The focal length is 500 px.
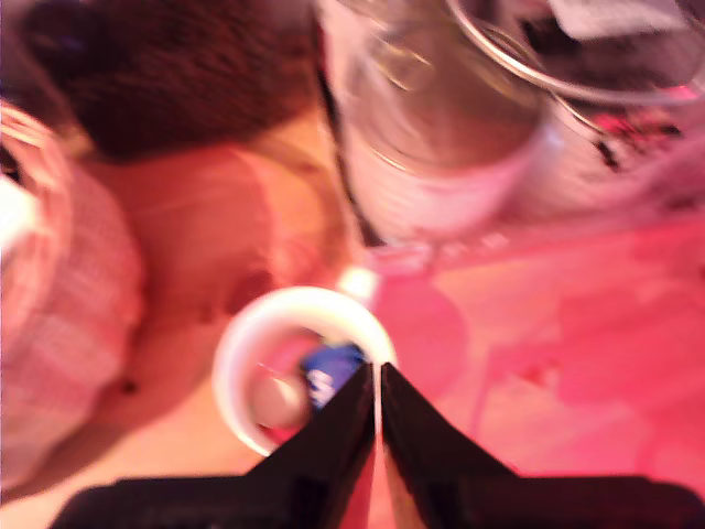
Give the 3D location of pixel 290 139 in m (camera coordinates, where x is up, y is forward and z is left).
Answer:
(0.098, 0.379, 0.050)

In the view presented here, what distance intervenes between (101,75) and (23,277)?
152 mm

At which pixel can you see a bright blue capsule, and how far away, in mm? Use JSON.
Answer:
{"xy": [334, 370], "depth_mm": 272}

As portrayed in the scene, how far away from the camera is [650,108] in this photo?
0.242 meters

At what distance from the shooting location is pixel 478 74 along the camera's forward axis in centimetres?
25.1

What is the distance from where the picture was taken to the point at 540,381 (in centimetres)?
31.2

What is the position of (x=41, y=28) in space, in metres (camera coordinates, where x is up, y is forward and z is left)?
(0.134, 0.277, 0.176)

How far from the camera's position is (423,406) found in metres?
0.102

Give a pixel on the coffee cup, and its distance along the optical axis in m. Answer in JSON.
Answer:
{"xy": [303, 370], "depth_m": 0.288}

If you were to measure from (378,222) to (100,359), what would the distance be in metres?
0.169

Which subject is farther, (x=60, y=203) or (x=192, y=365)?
(x=192, y=365)

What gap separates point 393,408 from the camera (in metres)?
0.101

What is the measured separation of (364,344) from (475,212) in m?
0.095

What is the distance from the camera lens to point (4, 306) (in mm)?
204

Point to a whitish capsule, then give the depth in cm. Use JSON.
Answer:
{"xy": [275, 398], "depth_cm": 25.8}

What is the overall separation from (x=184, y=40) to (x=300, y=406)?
0.789 ft

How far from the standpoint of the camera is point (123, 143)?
35.0 centimetres

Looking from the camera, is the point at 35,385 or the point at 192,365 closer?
the point at 35,385

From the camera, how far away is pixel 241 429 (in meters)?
0.224

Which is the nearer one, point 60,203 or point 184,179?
point 60,203
